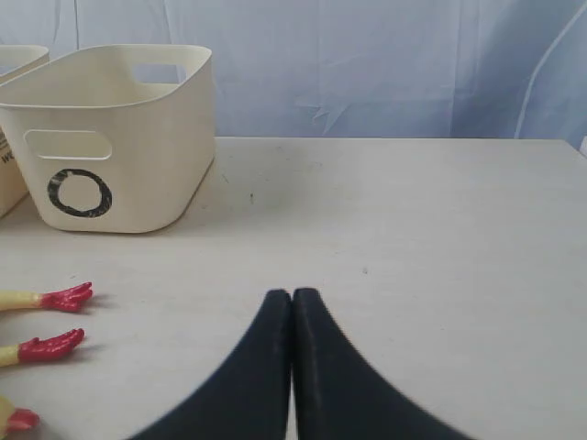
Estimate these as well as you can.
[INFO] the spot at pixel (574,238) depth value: 18 inches
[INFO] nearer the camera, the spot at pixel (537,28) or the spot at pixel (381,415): the spot at pixel (381,415)
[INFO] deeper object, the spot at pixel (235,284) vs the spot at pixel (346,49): the spot at pixel (346,49)
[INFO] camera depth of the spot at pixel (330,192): 22 inches
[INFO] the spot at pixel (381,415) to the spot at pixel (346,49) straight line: 29 inches
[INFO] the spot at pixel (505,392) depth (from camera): 12 inches
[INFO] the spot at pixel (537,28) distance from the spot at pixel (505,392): 24 inches
